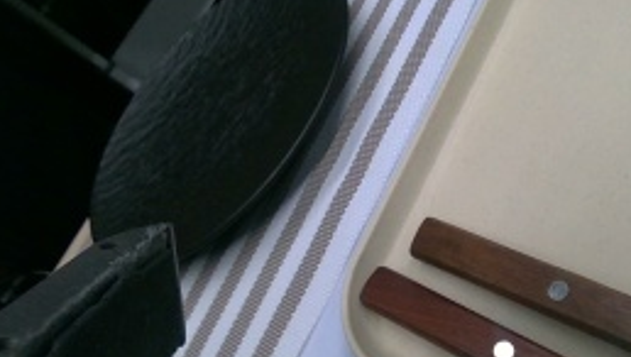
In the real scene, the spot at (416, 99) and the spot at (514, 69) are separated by 5 centimeters, point to point.
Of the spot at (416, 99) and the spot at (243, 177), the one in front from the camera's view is the spot at (416, 99).
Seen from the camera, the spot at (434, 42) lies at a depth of 26 centimeters.
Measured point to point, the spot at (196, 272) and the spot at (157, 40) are 135 centimeters apart.
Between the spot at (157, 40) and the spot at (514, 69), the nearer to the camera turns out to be the spot at (514, 69).
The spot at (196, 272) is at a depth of 29 centimeters.
